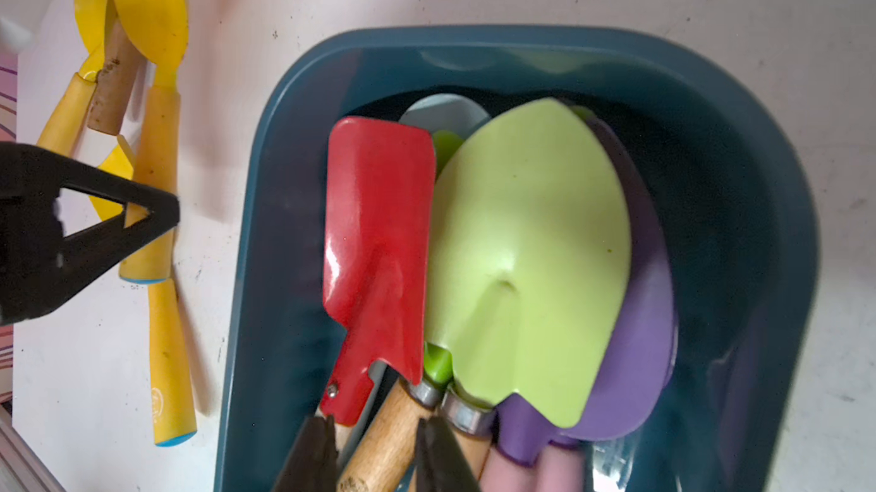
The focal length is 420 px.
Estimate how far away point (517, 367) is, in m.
0.146
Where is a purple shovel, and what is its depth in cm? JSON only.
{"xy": [638, 362], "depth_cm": 13.1}
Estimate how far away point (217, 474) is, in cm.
19.4
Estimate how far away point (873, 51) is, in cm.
12.2
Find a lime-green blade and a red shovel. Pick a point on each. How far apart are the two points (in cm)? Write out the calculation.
Lime-green blade: at (532, 228), depth ≈ 13.7 cm
Red shovel: at (380, 155), depth ≈ 16.4 cm
Difference in the image plane ≈ 5.5 cm
Depth difference = 16.4 − 13.7 = 2.7 cm
Total distance = √(difference in the image plane² + depth difference²) = √(5.5² + 2.7²) = 6.1 cm
